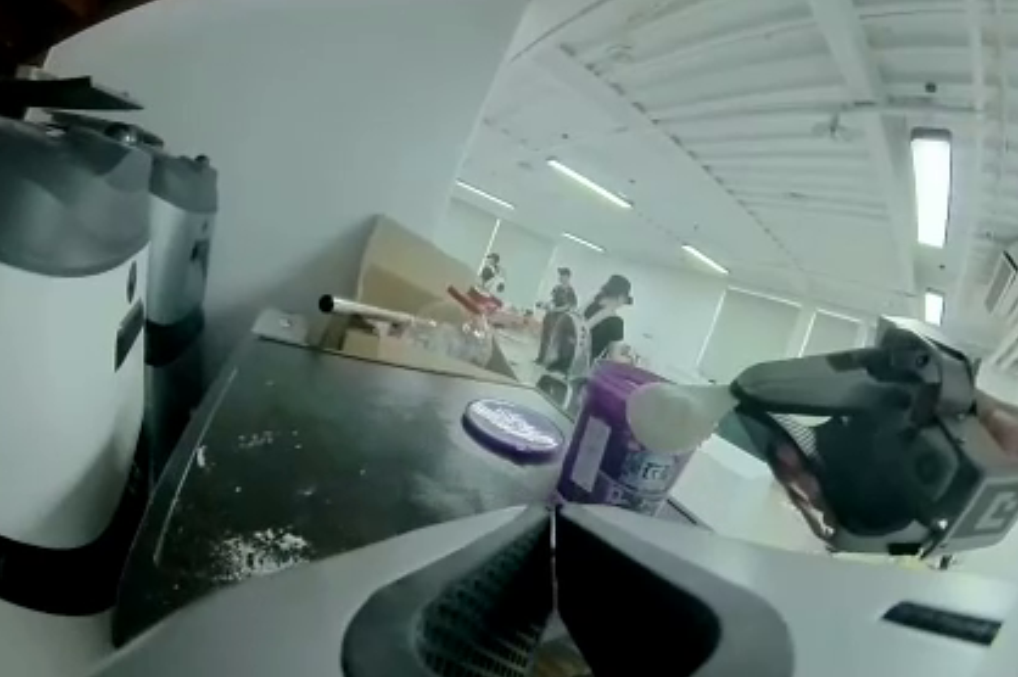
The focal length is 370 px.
camera depth of the tub (inches): 15.0
the scoop - width (inches): 1.4
measured depth of the scoop (inches): 7.5
